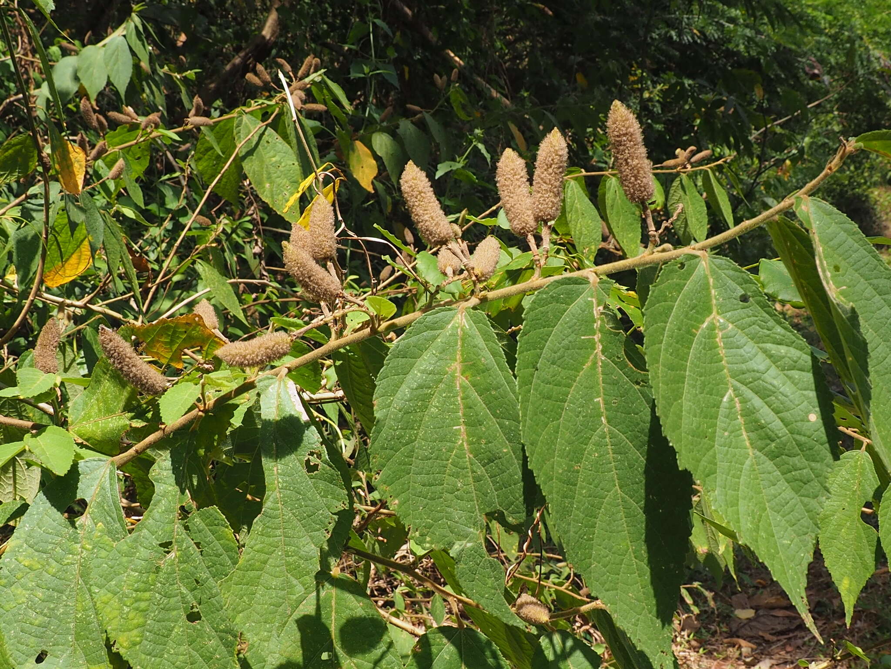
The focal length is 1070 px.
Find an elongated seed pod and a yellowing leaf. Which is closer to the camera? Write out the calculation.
Elongated seed pod: at (629, 153), depth: about 37.3 cm
Yellowing leaf: at (176, 338), depth: about 43.1 cm
Depths: 37.3 < 43.1
Answer: elongated seed pod
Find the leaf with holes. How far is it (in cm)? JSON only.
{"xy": [742, 410], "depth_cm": 31.8}
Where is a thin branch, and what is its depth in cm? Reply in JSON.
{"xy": [498, 295], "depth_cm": 36.3}
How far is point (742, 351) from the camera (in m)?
0.326
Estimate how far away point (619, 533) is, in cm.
32.3
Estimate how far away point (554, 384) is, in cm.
33.4
